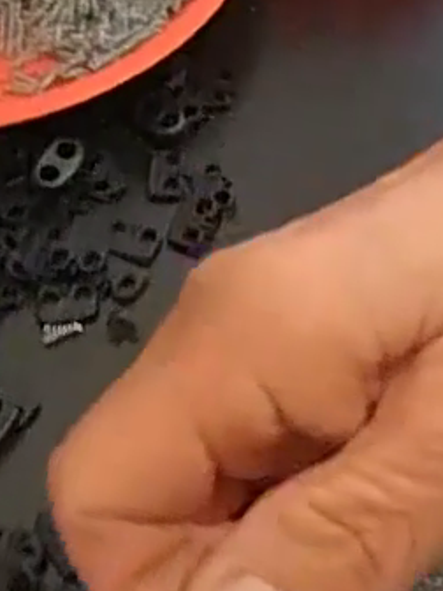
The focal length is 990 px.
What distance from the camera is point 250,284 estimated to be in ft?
0.52

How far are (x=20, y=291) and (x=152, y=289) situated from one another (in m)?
0.04

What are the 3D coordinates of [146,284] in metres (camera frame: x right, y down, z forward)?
(-0.022, -0.004, 0.298)

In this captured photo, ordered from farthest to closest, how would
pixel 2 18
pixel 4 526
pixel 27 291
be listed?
pixel 2 18 > pixel 27 291 > pixel 4 526

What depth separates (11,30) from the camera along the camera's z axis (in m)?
0.35

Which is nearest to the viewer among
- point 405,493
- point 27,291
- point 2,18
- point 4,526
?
point 405,493

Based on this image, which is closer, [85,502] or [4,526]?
[85,502]

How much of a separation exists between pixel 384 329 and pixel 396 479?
22mm

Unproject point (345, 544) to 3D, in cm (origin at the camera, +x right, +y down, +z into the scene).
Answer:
(1.7, 3.5, 14.7)

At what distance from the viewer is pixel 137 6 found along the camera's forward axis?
13.15 inches

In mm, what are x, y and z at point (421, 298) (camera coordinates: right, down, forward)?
(30, 0, 155)

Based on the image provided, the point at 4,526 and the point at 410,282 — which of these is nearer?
the point at 410,282

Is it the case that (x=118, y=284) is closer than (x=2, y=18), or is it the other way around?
(x=118, y=284)

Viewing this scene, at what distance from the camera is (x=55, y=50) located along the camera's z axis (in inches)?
13.49

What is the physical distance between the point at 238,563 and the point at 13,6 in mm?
262

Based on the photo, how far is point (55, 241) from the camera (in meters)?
0.30

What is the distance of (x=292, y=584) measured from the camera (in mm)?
146

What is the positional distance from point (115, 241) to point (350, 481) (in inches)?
6.70

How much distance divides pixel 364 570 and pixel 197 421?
32mm

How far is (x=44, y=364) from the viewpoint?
0.28 meters

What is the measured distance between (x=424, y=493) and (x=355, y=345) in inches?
0.90

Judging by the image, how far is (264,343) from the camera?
152 millimetres

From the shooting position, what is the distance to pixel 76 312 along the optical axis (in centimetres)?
29.4
